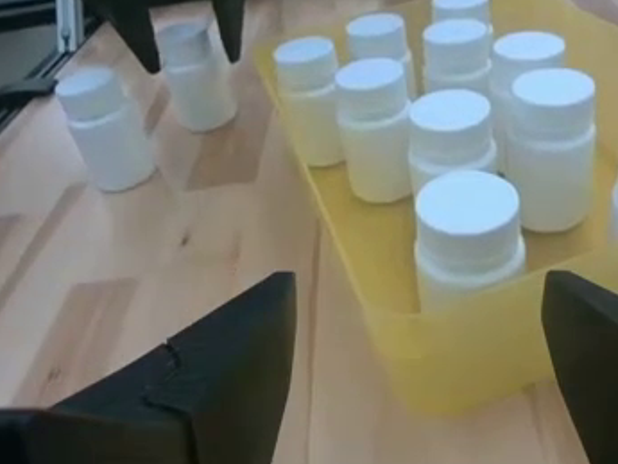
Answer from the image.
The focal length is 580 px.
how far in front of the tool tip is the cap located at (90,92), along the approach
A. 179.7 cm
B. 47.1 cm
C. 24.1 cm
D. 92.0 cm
C. 24.1 cm
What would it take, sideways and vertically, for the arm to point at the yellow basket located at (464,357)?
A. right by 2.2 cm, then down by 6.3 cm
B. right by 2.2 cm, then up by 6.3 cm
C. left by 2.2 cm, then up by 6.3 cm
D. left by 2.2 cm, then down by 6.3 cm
A. right by 2.2 cm, then down by 6.3 cm
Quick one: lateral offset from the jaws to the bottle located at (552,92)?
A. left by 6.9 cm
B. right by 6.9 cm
B. right by 6.9 cm
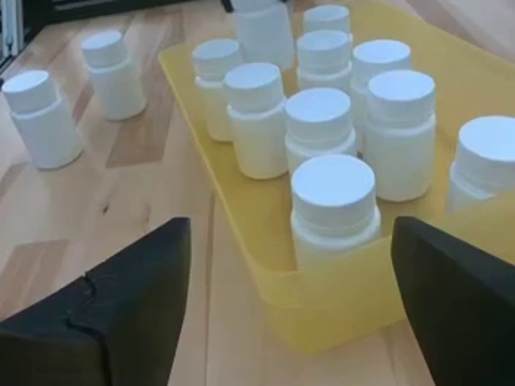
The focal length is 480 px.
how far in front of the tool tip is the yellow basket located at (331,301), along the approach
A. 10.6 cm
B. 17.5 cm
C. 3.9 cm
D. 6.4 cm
D. 6.4 cm
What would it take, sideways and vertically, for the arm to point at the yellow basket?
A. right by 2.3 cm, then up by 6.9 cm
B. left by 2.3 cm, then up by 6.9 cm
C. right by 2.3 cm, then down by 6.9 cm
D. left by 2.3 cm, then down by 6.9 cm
C. right by 2.3 cm, then down by 6.9 cm
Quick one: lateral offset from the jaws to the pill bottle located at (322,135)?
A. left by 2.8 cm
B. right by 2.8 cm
B. right by 2.8 cm
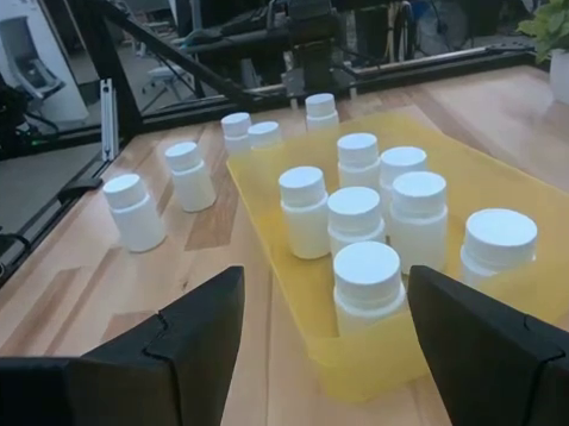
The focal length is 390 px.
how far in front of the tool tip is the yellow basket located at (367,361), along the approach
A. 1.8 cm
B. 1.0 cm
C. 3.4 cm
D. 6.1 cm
D. 6.1 cm
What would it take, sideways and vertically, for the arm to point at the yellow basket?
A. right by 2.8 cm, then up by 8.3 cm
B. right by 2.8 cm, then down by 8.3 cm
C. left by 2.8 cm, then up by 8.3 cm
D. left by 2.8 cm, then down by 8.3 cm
B. right by 2.8 cm, then down by 8.3 cm
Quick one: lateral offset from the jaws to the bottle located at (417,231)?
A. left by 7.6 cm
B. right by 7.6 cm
B. right by 7.6 cm
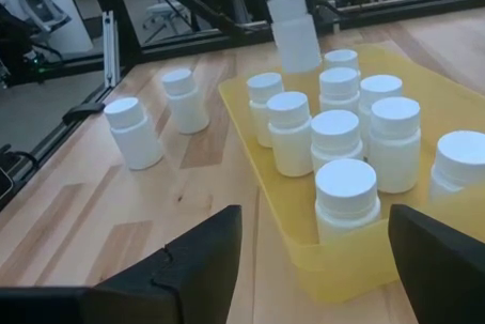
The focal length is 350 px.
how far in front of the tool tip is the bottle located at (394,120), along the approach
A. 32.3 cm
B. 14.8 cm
B. 14.8 cm
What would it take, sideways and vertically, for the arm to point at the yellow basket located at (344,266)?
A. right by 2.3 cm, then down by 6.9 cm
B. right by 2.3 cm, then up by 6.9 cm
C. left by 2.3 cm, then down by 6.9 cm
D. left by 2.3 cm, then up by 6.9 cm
A. right by 2.3 cm, then down by 6.9 cm
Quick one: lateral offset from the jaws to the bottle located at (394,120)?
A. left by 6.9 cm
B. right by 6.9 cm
B. right by 6.9 cm
